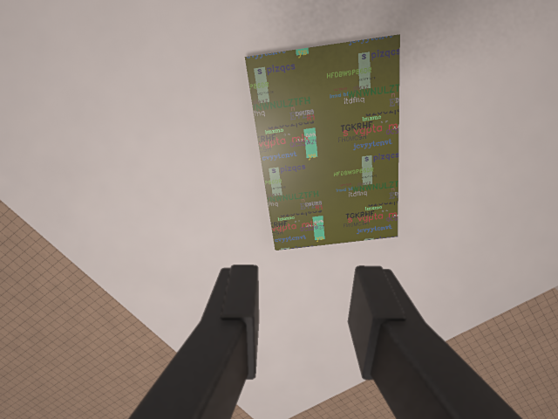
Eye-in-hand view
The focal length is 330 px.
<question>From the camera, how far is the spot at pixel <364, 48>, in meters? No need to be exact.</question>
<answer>About 0.28 m from the camera.</answer>
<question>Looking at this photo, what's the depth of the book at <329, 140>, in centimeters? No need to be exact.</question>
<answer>That's 31 cm.</answer>
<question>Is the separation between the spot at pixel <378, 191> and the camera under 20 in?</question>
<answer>yes</answer>
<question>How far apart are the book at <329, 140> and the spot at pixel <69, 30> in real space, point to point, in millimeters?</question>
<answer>Best guess: 245 mm.</answer>
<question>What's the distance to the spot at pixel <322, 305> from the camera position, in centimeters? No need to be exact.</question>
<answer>Roughly 40 cm.</answer>
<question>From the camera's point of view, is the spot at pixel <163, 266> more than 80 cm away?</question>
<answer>no</answer>
